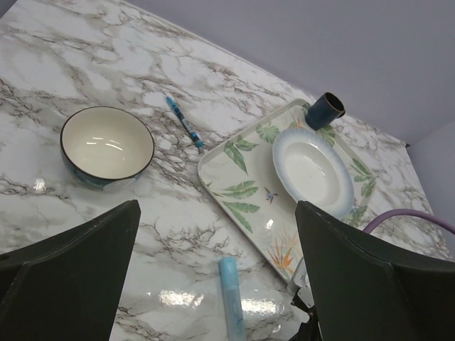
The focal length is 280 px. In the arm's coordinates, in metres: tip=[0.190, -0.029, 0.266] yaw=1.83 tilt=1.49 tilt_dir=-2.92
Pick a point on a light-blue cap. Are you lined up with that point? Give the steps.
Light-blue cap: at (228, 268)
Going straight down, the gripper lands at: (124, 295)
Error right in the image ≈ 0.132 m
Error up in the image ≈ 0.047 m
Image right, in the arm's axes = (cos(yaw), sin(yaw)) = (cos(1.83), sin(1.83)) = (-0.256, 0.967)
Image up, in the arm's axes = (-sin(yaw), cos(yaw)) = (-0.967, -0.256)
Move = error right × image right + error up × image up = 0.132 × (-0.256, 0.967) + 0.047 × (-0.967, -0.256) = (-0.079, 0.116) m
Goal = tip + move = (0.190, -0.029) + (-0.079, 0.116) = (0.111, 0.087) m
Length of the move = √((-0.079)² + 0.116²) = 0.140 m
Lined up (within 0.02 m)? 0.140 ≥ 0.02, so no
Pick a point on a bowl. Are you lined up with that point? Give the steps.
Bowl: at (106, 145)
Going straight down, the gripper lands at: (124, 295)
Error right in the image ≈ -0.069 m
Error up in the image ≈ 0.184 m
Image right, in the arm's axes = (cos(yaw), sin(yaw)) = (cos(1.83), sin(1.83)) = (-0.256, 0.967)
Image up, in the arm's axes = (-sin(yaw), cos(yaw)) = (-0.967, -0.256)
Move = error right × image right + error up × image up = -0.069 × (-0.256, 0.967) + 0.184 × (-0.967, -0.256) = (-0.160, -0.114) m
Goal = tip + move = (0.190, -0.029) + (-0.160, -0.114) = (0.030, -0.143) m
Length of the move = √((-0.160)² + (-0.114)²) = 0.196 m
Lined up (within 0.02 m)? 0.196 ≥ 0.02, so no
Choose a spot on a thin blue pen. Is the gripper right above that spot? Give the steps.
Thin blue pen: at (195, 138)
Going straight down, the gripper lands at: (124, 295)
Error right in the image ≈ 0.066 m
Error up in the image ≈ 0.271 m
Image right, in the arm's axes = (cos(yaw), sin(yaw)) = (cos(1.83), sin(1.83)) = (-0.256, 0.967)
Image up, in the arm's axes = (-sin(yaw), cos(yaw)) = (-0.967, -0.256)
Move = error right × image right + error up × image up = 0.066 × (-0.256, 0.967) + 0.271 × (-0.967, -0.256) = (-0.279, -0.006) m
Goal = tip + move = (0.190, -0.029) + (-0.279, -0.006) = (-0.089, -0.035) m
Length of the move = √((-0.279)² + (-0.006)²) = 0.279 m
Lined up (within 0.02 m)? 0.279 ≥ 0.02, so no
